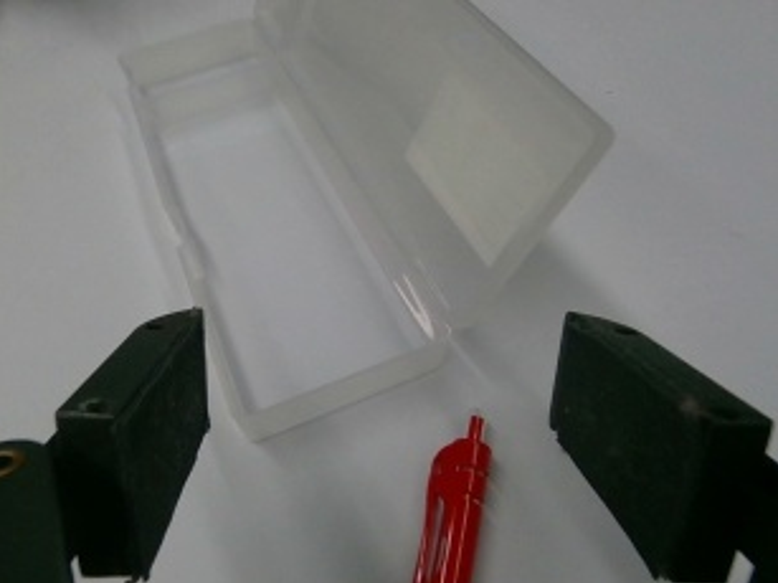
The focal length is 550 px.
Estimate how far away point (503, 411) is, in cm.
17.4
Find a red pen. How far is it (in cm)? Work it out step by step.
Pixel: (462, 460)
Opposite edges: (427, 509), (479, 517)
Apparent size = √((479 - 427)² + (517 - 509)²) = 53 px
True size ≈ 1.4 cm
Depth = focal length · true size / apparent size = 550 · 1.4 / 53 = 14.5 cm
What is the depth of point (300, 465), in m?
0.17
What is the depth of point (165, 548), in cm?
15.9
